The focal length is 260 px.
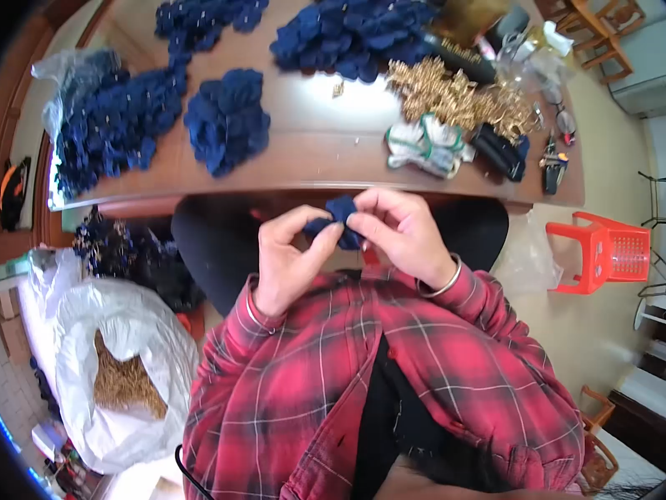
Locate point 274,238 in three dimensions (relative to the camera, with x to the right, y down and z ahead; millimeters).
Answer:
(-56, -11, 241)

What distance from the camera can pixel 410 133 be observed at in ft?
1.043

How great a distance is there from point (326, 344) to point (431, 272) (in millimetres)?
124

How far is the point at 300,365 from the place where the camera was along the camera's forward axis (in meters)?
0.211

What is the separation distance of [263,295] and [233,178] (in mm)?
183

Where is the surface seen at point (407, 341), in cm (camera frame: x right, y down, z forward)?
(6.6, 8.3, 21.5)

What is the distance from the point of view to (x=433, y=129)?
302mm

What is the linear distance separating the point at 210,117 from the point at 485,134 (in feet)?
1.322

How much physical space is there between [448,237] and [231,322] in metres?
0.365

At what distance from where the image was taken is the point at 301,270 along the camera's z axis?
9.89 inches

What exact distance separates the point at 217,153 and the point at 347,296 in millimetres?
252

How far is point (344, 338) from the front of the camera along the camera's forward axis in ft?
0.729

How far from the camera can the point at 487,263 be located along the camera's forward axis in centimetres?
44.4

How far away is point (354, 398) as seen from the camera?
6.25 inches

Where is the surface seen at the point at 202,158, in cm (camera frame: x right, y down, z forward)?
(-18.2, -12.3, 30.4)

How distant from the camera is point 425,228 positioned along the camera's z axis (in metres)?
0.234

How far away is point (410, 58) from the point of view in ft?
0.929
